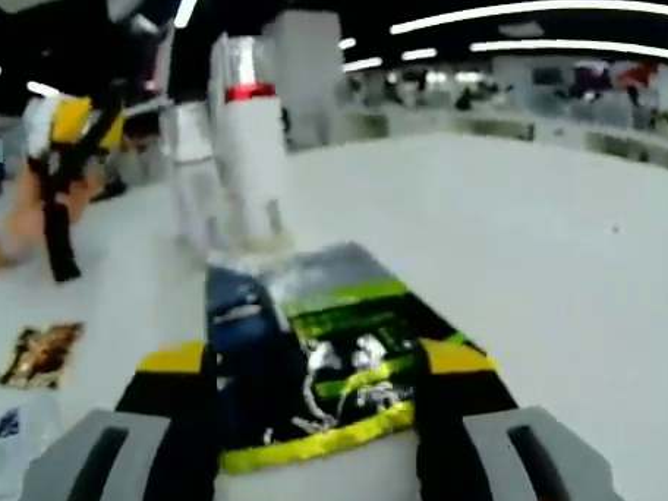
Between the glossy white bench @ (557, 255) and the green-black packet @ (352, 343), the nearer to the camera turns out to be the green-black packet.
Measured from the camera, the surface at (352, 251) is 23.7 centimetres away.
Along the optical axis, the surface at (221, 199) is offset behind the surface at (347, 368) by 9.3 centimetres.
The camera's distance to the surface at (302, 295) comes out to 18.8 centimetres.
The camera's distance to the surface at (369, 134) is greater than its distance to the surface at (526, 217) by 289.3 centimetres.
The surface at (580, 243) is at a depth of 19.9 centimetres.
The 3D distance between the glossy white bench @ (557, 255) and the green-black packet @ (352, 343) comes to 16.9 centimetres.
